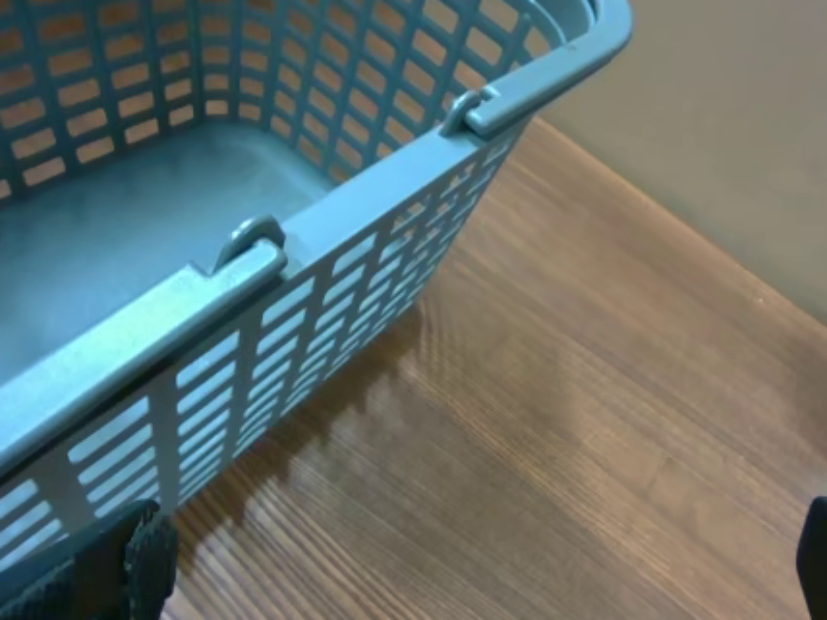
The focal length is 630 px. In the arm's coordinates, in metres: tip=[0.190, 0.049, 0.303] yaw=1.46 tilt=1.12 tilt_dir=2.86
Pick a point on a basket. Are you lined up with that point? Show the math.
Basket: at (352, 194)
Where the gripper would land if lowered vertically: below the image
Error right in the image: about -0.027 m
Error up in the image: about 0.114 m
Image right, in the arm's axes = (cos(yaw), sin(yaw)) = (cos(1.46), sin(1.46)) = (0.111, 0.994)
Image up, in the arm's axes = (-sin(yaw), cos(yaw)) = (-0.994, 0.111)
Move = error right * image right + error up * image up = -0.027 * (0.111, 0.994) + 0.114 * (-0.994, 0.111) = (-0.116, -0.014) m
Target = tip + move = (0.190, 0.049) + (-0.116, -0.014) = (0.074, 0.035) m
Distance to move = sqrt((-0.116)^2 + (-0.014)^2) = 0.117 m
Lined up (within 0.02 m)? 0.117 >= 0.02, so no
